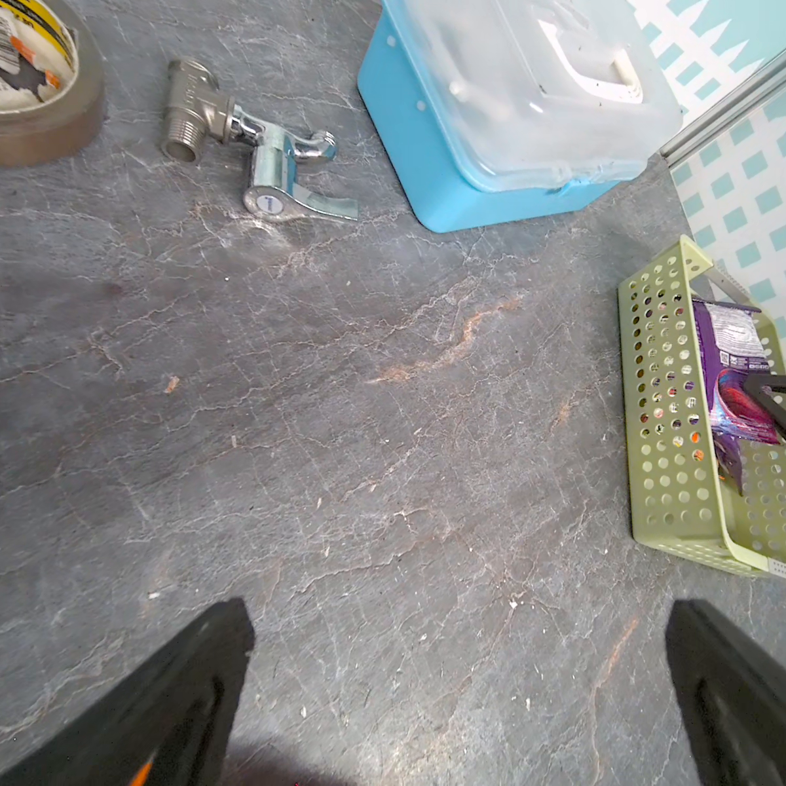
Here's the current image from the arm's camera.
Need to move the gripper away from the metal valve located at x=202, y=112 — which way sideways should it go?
right

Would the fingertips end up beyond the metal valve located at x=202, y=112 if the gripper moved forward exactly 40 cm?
Yes

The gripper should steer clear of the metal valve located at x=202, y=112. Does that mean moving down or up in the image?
down

